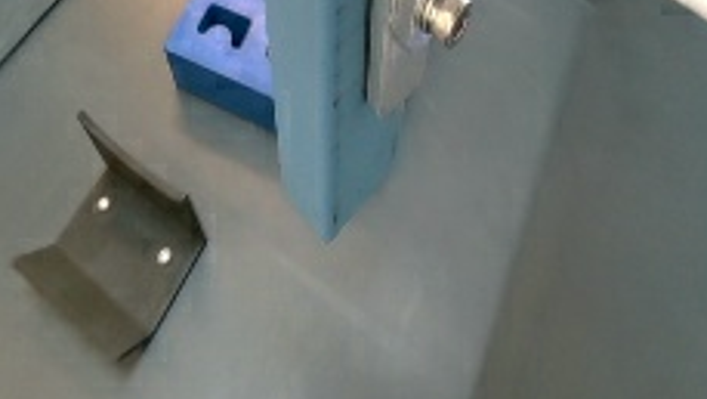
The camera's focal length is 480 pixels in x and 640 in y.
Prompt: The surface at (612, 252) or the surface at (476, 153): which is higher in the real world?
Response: The surface at (612, 252) is higher.

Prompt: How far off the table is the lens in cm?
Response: The camera is at 42.0 cm.

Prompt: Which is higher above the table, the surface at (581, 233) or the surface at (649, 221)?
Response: The surface at (649, 221) is higher.

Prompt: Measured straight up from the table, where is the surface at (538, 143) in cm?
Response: It's 0.0 cm up.

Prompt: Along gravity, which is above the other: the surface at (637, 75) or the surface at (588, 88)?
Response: The surface at (637, 75) is higher.

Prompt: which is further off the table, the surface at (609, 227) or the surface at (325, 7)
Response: It's the surface at (325, 7).

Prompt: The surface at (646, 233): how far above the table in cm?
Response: It's 8.8 cm up.

